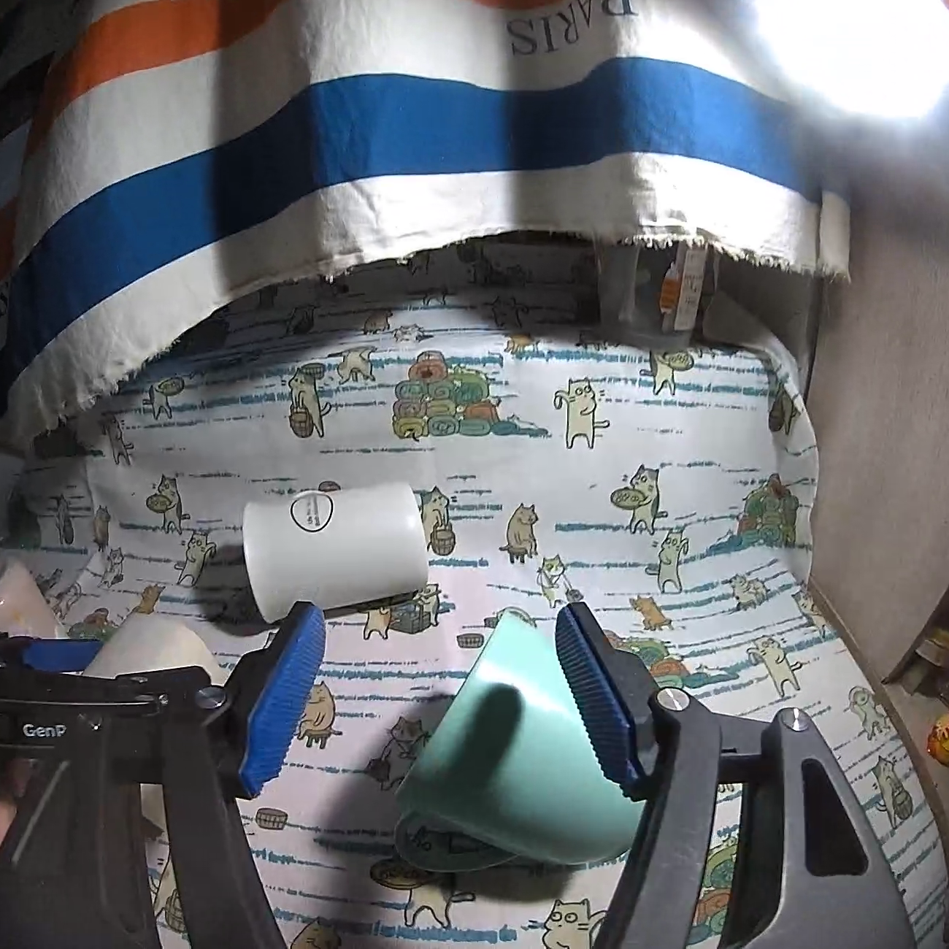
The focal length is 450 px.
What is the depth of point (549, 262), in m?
0.392
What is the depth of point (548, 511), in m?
0.326
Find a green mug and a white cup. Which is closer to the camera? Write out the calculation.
Green mug: at (506, 779), depth ≈ 12.0 cm
White cup: at (356, 545), depth ≈ 26.2 cm
Compare the depths: 12.0 < 26.2
Closer to the camera: green mug
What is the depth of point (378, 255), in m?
0.207
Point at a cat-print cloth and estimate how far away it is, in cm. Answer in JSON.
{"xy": [640, 485], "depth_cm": 30.9}
